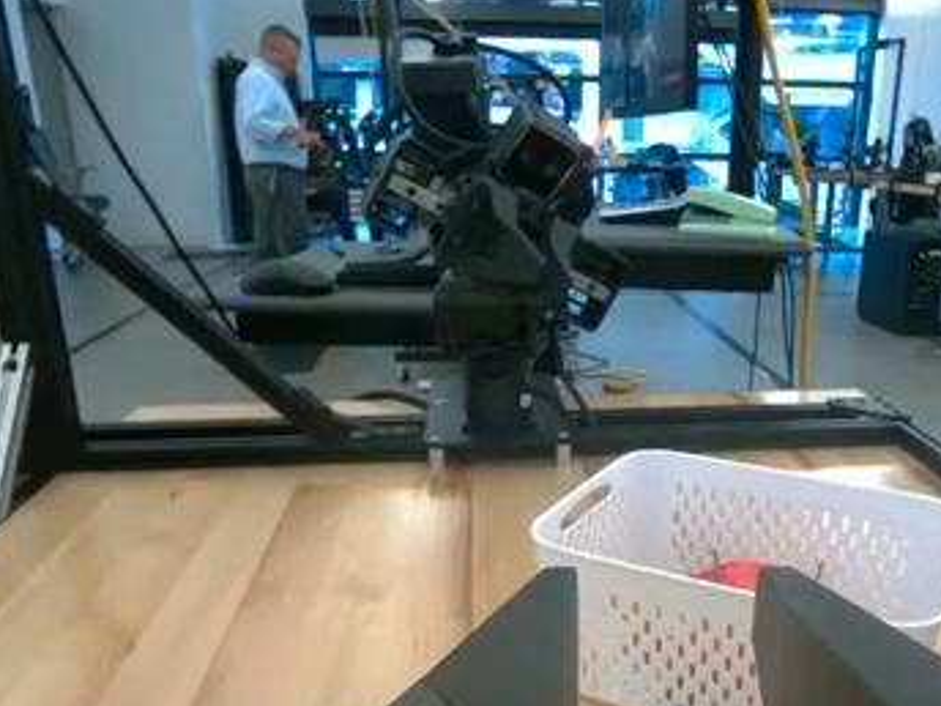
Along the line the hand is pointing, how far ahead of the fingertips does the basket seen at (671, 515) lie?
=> 15.5 inches
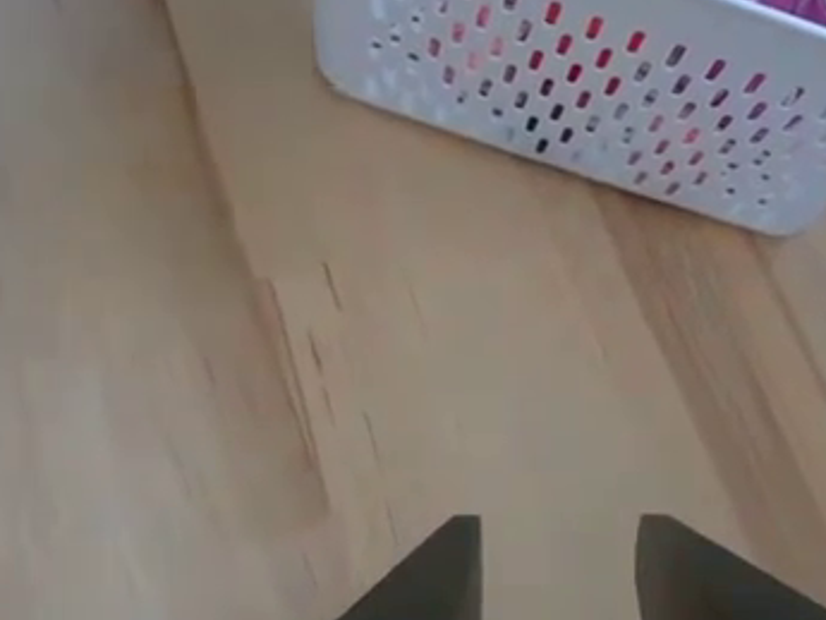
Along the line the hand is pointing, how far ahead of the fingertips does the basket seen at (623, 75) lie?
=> 5.0 inches
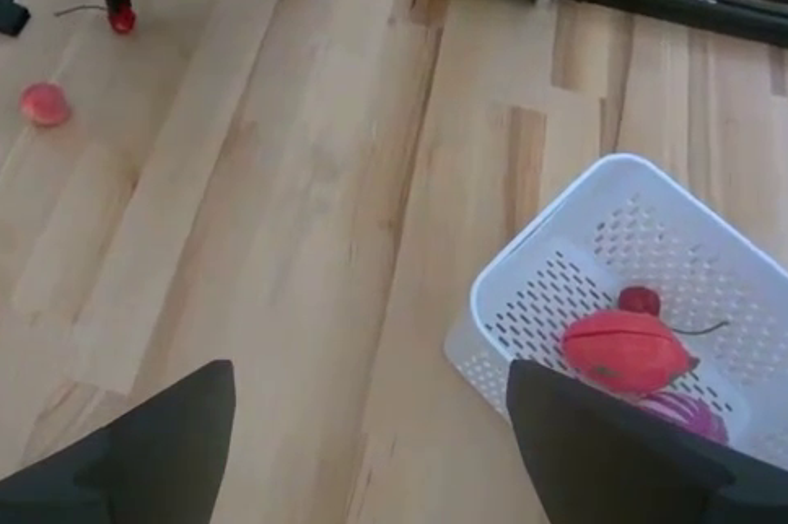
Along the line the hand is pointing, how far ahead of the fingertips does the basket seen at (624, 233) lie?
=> 8.9 inches
